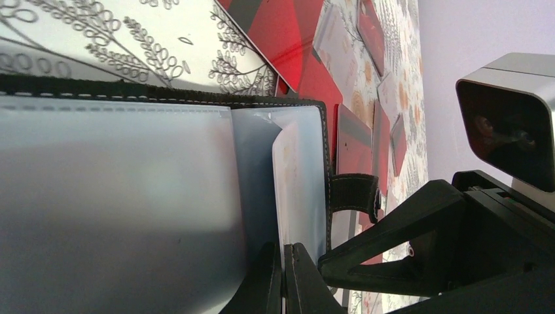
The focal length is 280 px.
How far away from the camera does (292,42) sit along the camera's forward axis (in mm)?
138

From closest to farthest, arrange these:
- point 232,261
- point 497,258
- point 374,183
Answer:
point 232,261 → point 497,258 → point 374,183

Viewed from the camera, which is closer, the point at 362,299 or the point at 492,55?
the point at 362,299

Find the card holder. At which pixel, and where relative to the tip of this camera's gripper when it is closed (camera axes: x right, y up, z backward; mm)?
[131,216], offset (-37, 20, 28)

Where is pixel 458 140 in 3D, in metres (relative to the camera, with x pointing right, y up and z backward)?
(0.422, 0.036, -0.661)

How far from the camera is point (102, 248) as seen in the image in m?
0.062

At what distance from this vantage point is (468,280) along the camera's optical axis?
5.60 inches

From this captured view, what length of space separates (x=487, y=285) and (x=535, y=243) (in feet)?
0.090

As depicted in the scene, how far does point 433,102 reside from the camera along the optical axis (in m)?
0.690

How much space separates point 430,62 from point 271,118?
731 millimetres

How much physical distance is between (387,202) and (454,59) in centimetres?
56.2

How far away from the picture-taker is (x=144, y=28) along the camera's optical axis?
7.4cm

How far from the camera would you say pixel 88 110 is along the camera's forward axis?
0.199ft

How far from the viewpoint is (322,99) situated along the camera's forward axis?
0.547 ft

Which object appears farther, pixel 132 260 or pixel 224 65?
pixel 224 65

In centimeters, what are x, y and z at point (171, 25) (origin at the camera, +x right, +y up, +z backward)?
(-3.1, 3.7, -8.1)

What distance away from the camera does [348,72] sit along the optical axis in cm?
20.5
